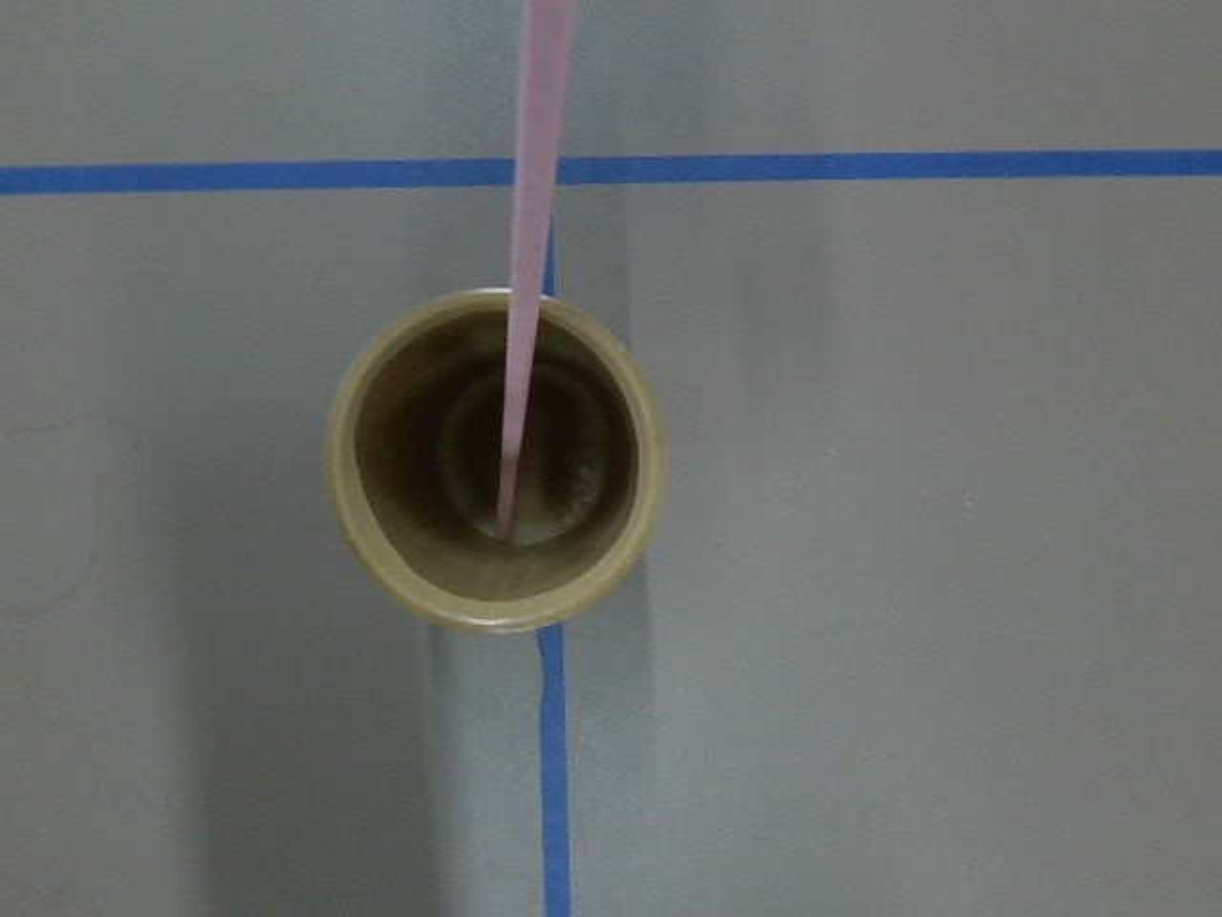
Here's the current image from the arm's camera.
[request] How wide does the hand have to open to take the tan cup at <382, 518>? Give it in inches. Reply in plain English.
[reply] The width of the tan cup at <382, 518> is 3.2 inches.
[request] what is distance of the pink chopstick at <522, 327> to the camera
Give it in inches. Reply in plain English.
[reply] In this image, the depth of the pink chopstick at <522, 327> is roughly 8.1 inches.
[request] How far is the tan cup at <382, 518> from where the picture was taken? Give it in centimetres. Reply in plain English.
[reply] The z-distance from the camera to the tan cup at <382, 518> is 22.5 centimetres.
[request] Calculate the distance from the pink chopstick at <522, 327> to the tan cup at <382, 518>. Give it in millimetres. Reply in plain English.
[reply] Straight-line distance, the pink chopstick at <522, 327> to the tan cup at <382, 518>: 63 millimetres.
